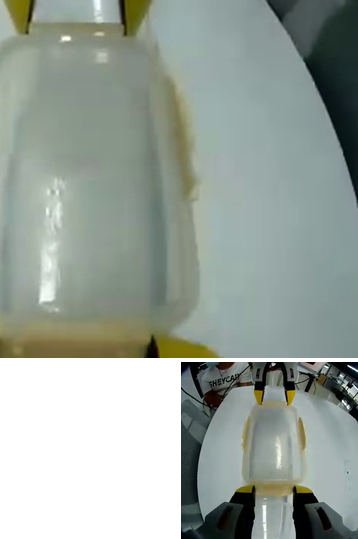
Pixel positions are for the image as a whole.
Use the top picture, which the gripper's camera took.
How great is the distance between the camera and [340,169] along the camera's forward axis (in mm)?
286

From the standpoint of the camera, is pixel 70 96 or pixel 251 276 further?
pixel 251 276

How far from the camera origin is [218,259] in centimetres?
22.1

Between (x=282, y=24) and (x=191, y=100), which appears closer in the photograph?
(x=191, y=100)

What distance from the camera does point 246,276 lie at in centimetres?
22.1

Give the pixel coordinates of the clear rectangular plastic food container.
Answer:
(75,191)

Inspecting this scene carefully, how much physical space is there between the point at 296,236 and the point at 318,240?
0.025m

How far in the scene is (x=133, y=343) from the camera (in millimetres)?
104

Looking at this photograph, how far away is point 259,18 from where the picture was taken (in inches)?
14.26

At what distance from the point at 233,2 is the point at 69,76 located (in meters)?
0.288

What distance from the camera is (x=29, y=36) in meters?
0.167

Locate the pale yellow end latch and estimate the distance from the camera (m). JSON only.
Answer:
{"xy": [72, 348], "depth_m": 0.099}

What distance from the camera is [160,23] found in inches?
12.47

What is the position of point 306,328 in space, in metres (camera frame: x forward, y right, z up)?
(0.215, 0.109, -0.111)

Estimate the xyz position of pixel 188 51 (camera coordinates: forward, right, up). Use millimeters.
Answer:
(303, 16, 127)

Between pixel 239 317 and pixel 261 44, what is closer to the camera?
pixel 239 317

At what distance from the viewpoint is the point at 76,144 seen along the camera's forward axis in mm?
180

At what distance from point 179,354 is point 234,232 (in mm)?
145

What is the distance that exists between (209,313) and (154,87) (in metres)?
0.156
